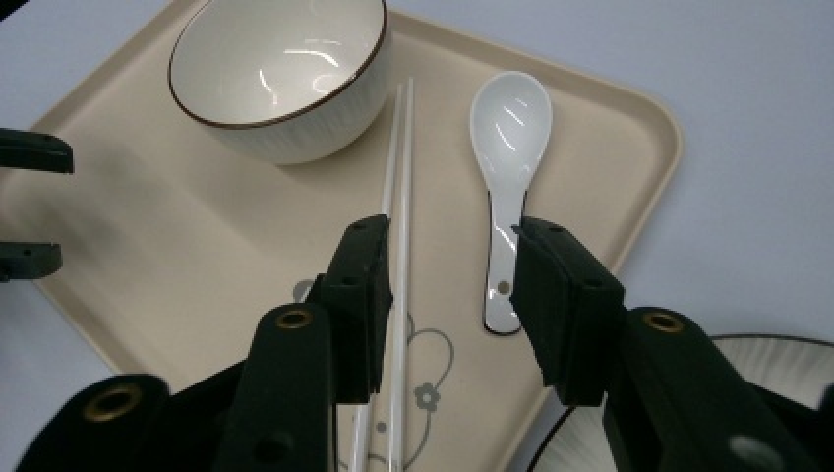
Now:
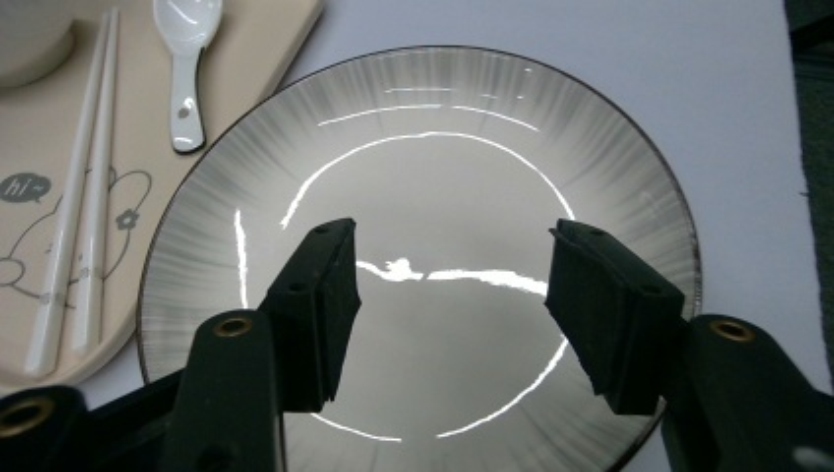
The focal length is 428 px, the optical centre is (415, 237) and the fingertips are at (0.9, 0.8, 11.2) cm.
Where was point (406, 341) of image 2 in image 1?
out of view
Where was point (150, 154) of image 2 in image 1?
[451, 318]
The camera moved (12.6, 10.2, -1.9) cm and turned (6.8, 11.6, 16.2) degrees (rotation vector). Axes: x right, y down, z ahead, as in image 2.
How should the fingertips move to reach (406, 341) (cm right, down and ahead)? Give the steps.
In image 1: out of view, so can't triangulate
Estimated depth ≈ 15.5 cm
Right of the camera = (x - centre x) × depth / focal length = (406 - 415) × 15.5 / 428 = -0.3 cm
Down from the camera = (y - centre y) × depth / focal length = (341 - 237) × 15.5 / 428 = 3.8 cm
Offset = (right, down, depth) - fingertips = (-0.3, 3.8, 15.5) - (0.9, 0.8, 11.2) = (-1.2, 3.0, 4.3) cm
Between the fingers? no
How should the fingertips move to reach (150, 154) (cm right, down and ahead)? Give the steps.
In image 1: (451, 318)
Lens distortion: small
With the camera's turn undone = (451, 318) rotated by (-6.8, -11.6, -16.2) degrees = (394, 370)
Shift in x = 394 - 150 = 244 px
Pixels from centre = 394 - 415 = -21 px
Depth = (focal length × move right - pixels from centre × move ahead) / shift = (428 × 12.6 - (-21) × (-1.9)) / 244 = (5392.8 - 39.9) / 244 = 5352.9 / 244 = 21.9 cm
Right of the camera ≈ -13.7 cm
Down from the camera ≈ -4.3 cm
Offset = (right, down, depth) - fingertips = (-13.7, -4.3, 21.9) - (0.9, 0.8, 11.2) = (-14.6, -5.1, 10.7) cm
Between the fingers? no
